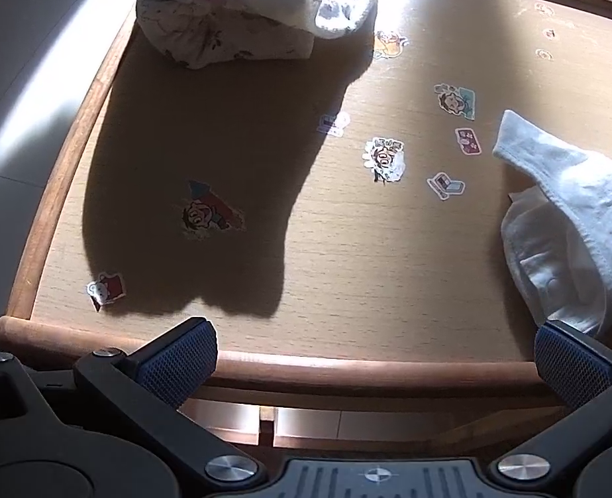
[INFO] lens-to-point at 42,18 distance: 993 millimeters
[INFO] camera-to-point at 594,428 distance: 65 millimeters
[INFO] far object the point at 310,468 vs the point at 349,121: the point at 349,121
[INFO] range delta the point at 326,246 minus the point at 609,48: -103 millimeters
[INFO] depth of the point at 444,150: 290 millimeters
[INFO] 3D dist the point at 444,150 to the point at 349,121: 61 millimeters
